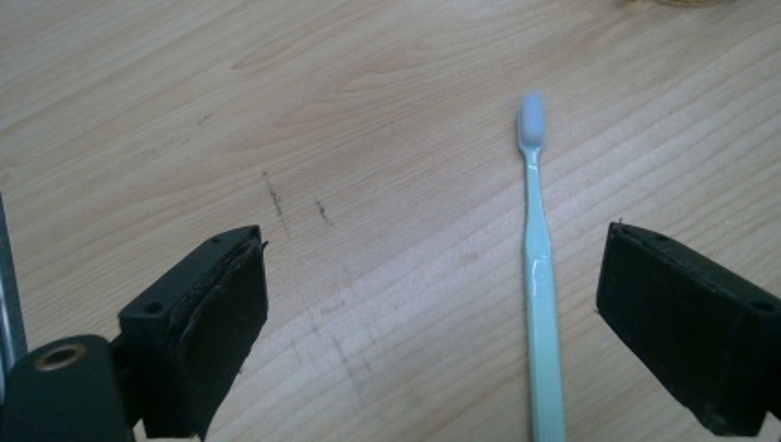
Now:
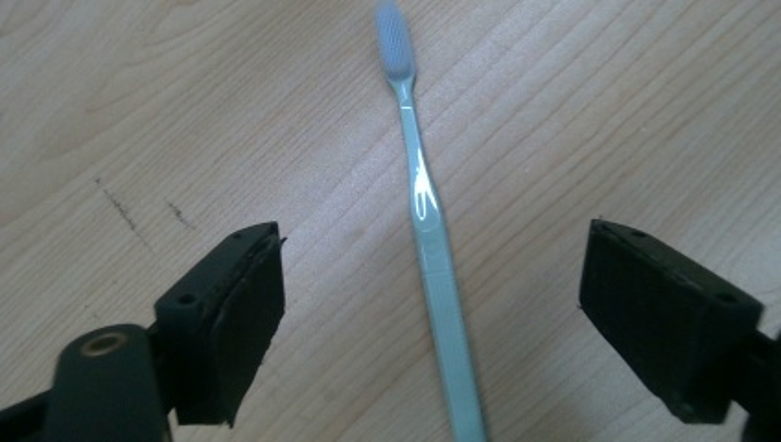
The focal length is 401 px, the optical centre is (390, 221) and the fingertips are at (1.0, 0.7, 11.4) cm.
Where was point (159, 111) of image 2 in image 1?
[332, 135]
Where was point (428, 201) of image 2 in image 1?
[542, 239]
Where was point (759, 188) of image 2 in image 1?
out of view
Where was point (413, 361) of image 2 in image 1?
[503, 382]
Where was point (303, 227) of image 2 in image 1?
[427, 242]
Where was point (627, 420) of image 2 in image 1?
out of view
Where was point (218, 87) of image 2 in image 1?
[383, 128]
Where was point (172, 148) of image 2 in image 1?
[334, 161]
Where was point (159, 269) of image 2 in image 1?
[289, 252]
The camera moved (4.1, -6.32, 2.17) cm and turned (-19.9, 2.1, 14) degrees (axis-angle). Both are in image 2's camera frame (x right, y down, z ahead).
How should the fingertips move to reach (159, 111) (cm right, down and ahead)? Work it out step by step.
In image 1: (332, 135)
Lens distortion: small
Without the rotation = (332, 135) rotated by (19.9, -2.1, -14) degrees = (267, -7)
Shift in y = -7 - 111 = -118 px
Pixels from centre = -7 - 221 = -228 px
Depth = (focal length * move down - pixels from centre * move ahead) / shift = (401 * (-6.32) - (-228) * 2.17) / (-118) = (-2534.32 - (-494.76)) / (-118) = -2039.56 / (-118) = 17.3 cm
Right of the camera = (x - centre x) * depth / focal length = (159 - 390) * 17.3 / 401 = -10.0 cm
Down from the camera = (y - centre y) * depth / focal length = (111 - 221) * 17.3 / 401 = -4.7 cm
From the fingertips = (right, down, depth) - fingertips = (-10.0, -4.7, 17.3) - (1.0, 0.7, 11.4) = (-11.0, -5.4, 5.9) cm
Would closing now pinch that exact spot? no
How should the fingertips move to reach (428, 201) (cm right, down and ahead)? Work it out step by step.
In image 1: (542, 239)
Lens distortion: small
Without the rotation = (542, 239) rotated by (19.9, -2.1, -14) degrees = (517, 59)
Shift in y = 59 - 201 = -142 px
Pixels from centre = 59 - 221 = -162 px
Depth = (focal length * move down - pixels from centre * move ahead) / shift = (401 * (-6.32) - (-162) * 2.17) / (-142) = (-2534.32 - (-351.54)) / (-142) = -2182.78 / (-142) = 15.4 cm
Right of the camera = (x - centre x) * depth / focal length = (428 - 390) * 15.4 / 401 = 1.5 cm
Down from the camera = (y - centre y) * depth / focal length = (201 - 221) * 15.4 / 401 = -0.8 cm
From the fingertips = (right, down, depth) - fingertips = (1.5, -0.8, 15.4) - (1.0, 0.7, 11.4) = (0.5, -1.5, 4.0) cm
Would closing now pinch that exact spot? no
